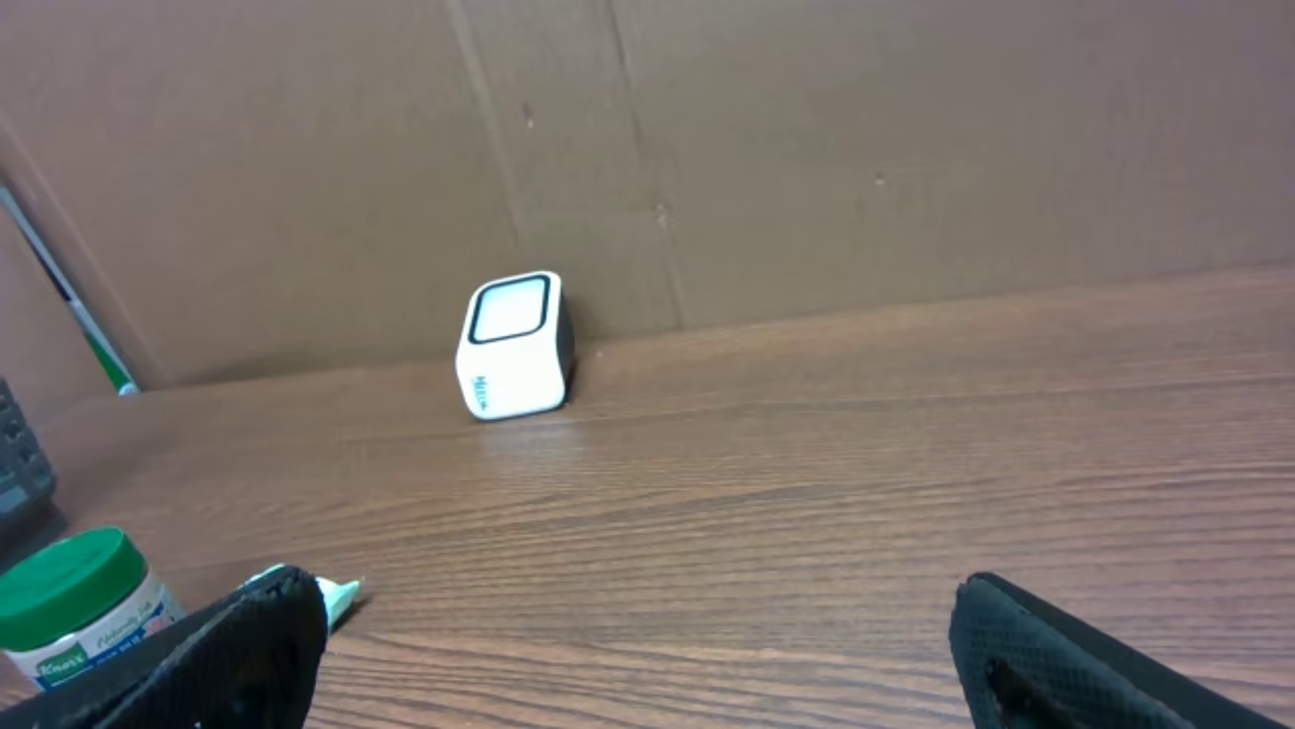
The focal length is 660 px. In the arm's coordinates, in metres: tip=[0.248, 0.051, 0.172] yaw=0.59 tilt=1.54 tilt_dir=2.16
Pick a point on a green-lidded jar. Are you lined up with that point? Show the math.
Green-lidded jar: at (88, 604)
Where the gripper would land if lowered straight down: below the picture
Offset right in the picture ~ -0.315 m
Offset up in the picture ~ 0.171 m
Picture right, in the arm's axes = (cos(yaw), sin(yaw)) = (cos(0.59), sin(0.59)) = (0.831, 0.556)
Picture up, in the arm's axes = (-sin(yaw), cos(yaw)) = (-0.556, 0.831)
Move = offset right * picture right + offset up * picture up = -0.315 * (0.831, 0.556) + 0.171 * (-0.556, 0.831) = (-0.357, -0.033) m
Goal = tip + move = (0.248, 0.051) + (-0.357, -0.033) = (-0.109, 0.018) m
Distance to move = sqrt((-0.357)**2 + (-0.033)**2) = 0.359 m
Lined up (within 0.02 m)? 0.359 >= 0.02, so no
